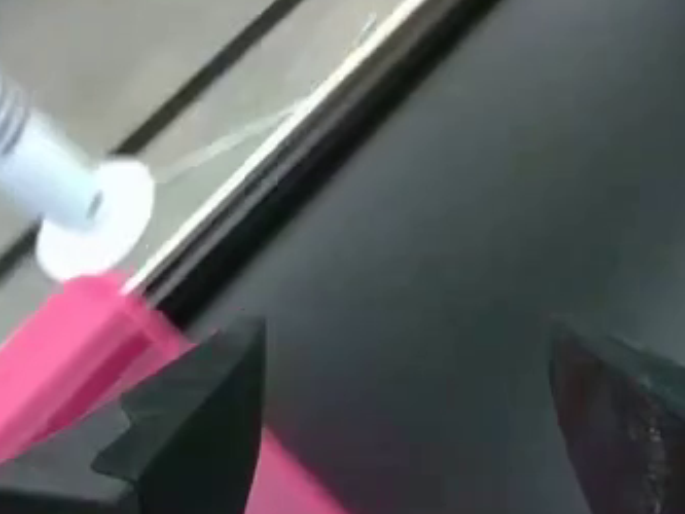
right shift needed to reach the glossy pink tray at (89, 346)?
no
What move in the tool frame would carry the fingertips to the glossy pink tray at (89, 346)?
left 13.6 centimeters, down 10.9 centimeters and forward 18.5 centimeters
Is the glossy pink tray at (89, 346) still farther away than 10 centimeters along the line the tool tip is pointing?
yes
